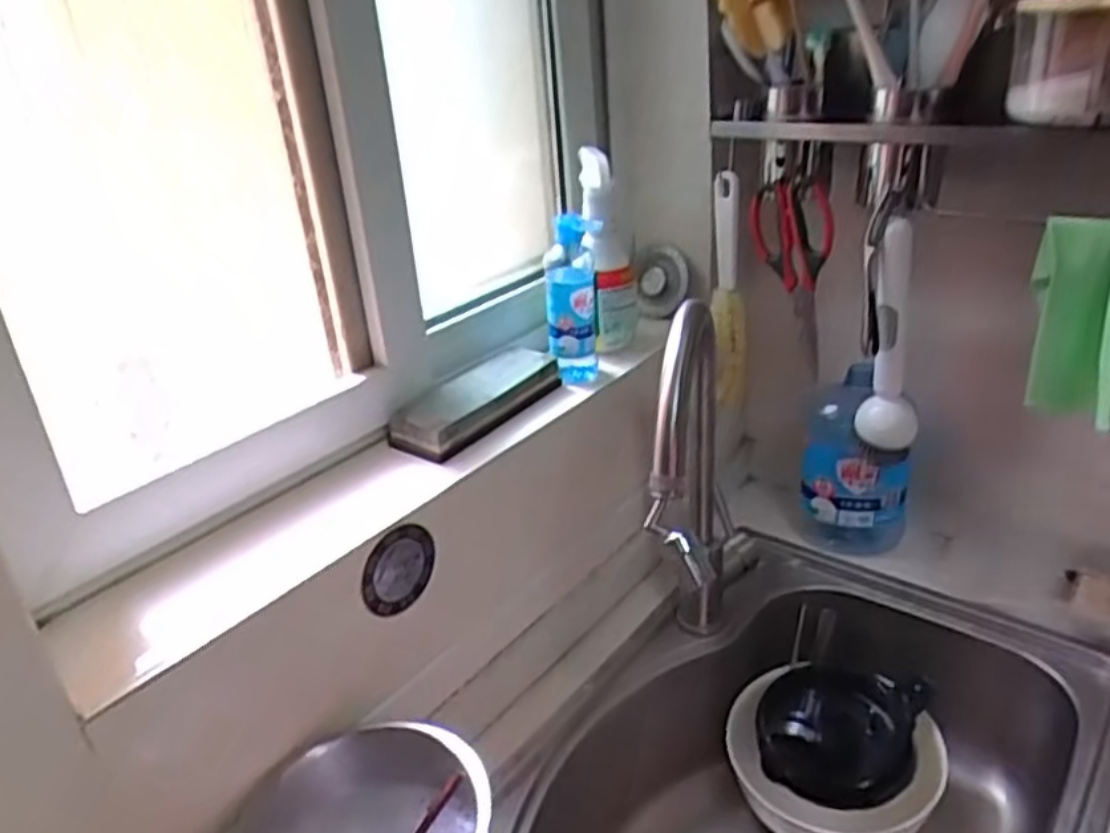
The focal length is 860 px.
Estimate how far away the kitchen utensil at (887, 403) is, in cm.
86.1
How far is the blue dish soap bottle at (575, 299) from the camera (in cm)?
87.6
